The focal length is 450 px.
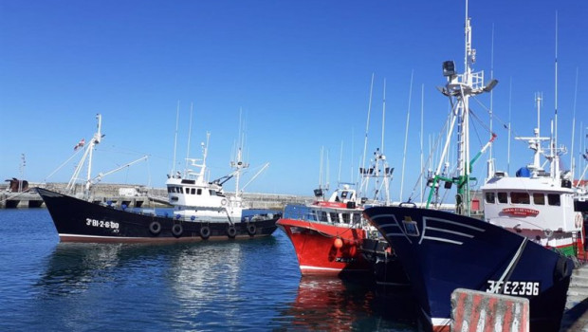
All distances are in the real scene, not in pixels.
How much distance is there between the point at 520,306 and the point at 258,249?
27514mm

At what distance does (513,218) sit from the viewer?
594 inches

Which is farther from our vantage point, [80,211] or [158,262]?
[80,211]

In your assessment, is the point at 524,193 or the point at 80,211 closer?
the point at 524,193

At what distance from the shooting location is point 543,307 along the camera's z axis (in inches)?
488

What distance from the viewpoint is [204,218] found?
40344mm

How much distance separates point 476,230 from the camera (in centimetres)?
1187

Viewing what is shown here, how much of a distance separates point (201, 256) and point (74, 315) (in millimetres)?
15317

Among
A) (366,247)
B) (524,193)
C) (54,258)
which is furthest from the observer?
(54,258)

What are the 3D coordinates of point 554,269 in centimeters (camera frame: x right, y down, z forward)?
(715, 285, 1229)

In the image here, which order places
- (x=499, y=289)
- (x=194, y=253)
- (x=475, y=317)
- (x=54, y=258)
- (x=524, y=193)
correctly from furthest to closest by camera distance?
(x=194, y=253)
(x=54, y=258)
(x=524, y=193)
(x=499, y=289)
(x=475, y=317)

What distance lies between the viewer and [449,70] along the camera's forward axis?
53.1ft

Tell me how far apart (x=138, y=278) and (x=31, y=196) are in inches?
2664

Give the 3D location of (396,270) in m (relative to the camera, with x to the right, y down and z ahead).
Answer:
(4.60, 4.68, 20.00)

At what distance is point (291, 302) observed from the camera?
1733 cm

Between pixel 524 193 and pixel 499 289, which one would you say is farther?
pixel 524 193

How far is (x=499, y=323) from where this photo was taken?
843 cm

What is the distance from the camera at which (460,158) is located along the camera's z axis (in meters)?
16.1

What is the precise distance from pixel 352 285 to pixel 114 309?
412 inches

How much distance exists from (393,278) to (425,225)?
26.9 ft

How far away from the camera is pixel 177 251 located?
31.1 meters

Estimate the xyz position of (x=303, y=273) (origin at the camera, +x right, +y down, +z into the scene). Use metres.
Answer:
(0.51, 5.47, 22.75)

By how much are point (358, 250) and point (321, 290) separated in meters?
3.91
